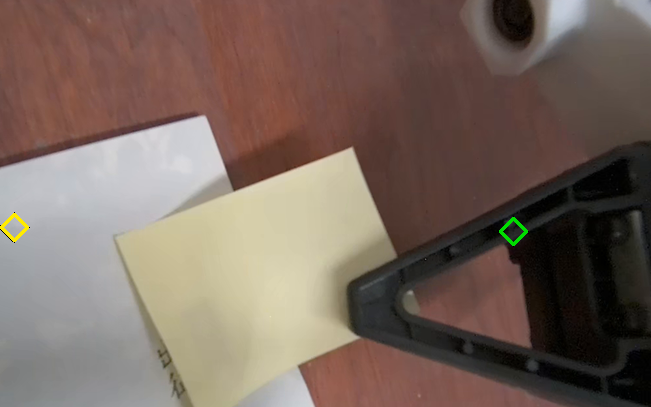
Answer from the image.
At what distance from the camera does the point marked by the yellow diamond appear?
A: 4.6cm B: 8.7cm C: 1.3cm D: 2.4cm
B

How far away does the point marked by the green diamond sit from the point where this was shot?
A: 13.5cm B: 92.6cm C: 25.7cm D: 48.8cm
A

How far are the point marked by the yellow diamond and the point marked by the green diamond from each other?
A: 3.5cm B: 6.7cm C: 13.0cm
C

